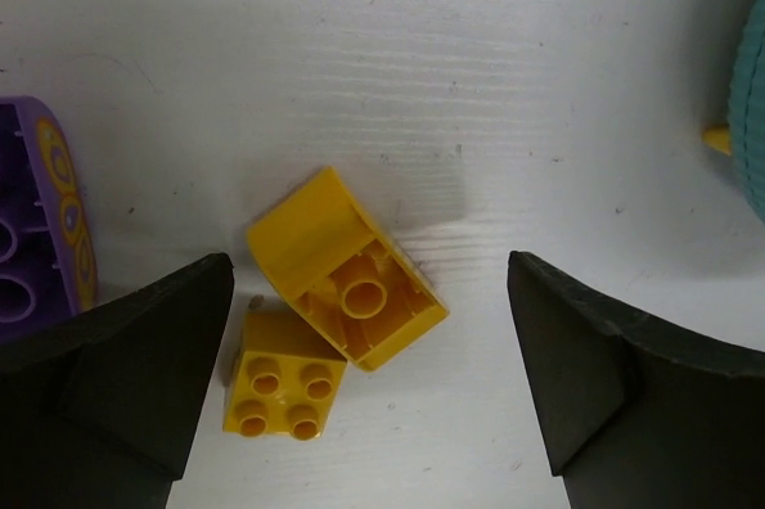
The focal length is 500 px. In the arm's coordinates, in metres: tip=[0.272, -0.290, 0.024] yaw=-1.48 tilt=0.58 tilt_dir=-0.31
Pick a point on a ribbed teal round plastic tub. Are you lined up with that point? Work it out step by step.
Ribbed teal round plastic tub: at (760, 109)
Where the gripper would land: (365, 262)
Gap right in the image ≈ 0.110 m
Gap up in the image ≈ 0.043 m
Image right, in the arm's axes = (cos(yaw), sin(yaw)) = (cos(-1.48), sin(-1.48)) = (0.091, -0.996)
Image up, in the arm's axes = (-sin(yaw), cos(yaw)) = (0.996, 0.091)
Move = gap right × image right + gap up × image up = 0.110 × (0.091, -0.996) + 0.043 × (0.996, 0.091) = (0.053, -0.106) m
New position = tip + move = (0.272, -0.290) + (0.053, -0.106) = (0.325, -0.396) m
Length of the move = √(0.053² + (-0.106)²) = 0.119 m
Lined up (within 0.02 m)? 0.119 ≥ 0.02, so no
